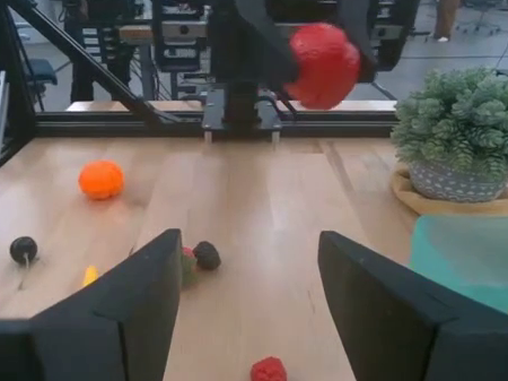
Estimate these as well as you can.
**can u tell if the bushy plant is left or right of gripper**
right

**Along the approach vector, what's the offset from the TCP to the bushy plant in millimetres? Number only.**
244

